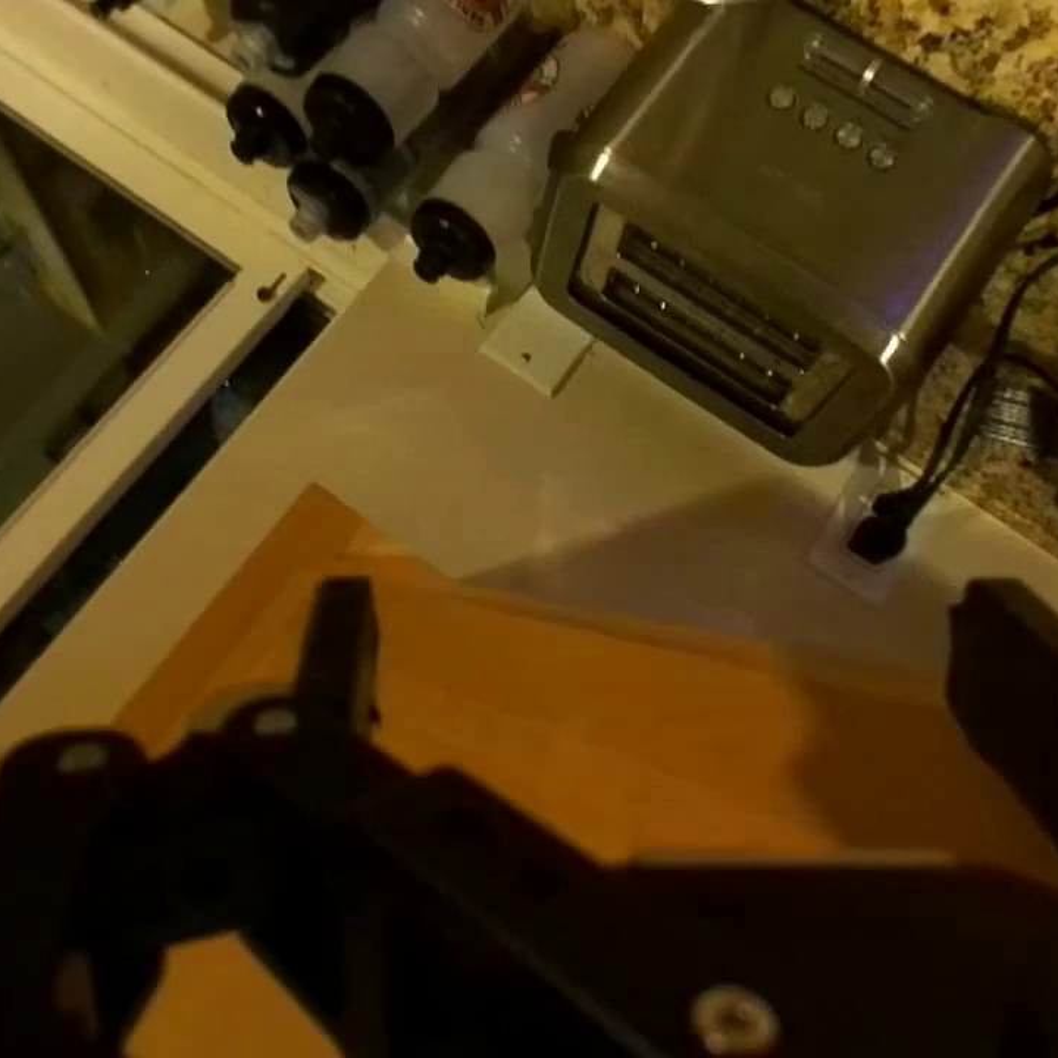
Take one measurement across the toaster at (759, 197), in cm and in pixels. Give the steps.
True size ≈ 25.0 cm
Edges: (605, 97), (956, 325)
Size in the image = √((956 − 605)² + (325 − 97)²) = 419 px
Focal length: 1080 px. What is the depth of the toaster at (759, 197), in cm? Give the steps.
Distance = focal length × true size / size in the image = 1080 × 25.0 / 419 = 64.4 cm
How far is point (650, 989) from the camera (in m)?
0.071
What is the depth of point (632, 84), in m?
0.661
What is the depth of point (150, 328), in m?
0.944
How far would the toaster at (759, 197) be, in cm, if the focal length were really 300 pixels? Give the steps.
Distance = focal length × true size / size in the image = 300 × 25.0 / 419 = 17.9 cm
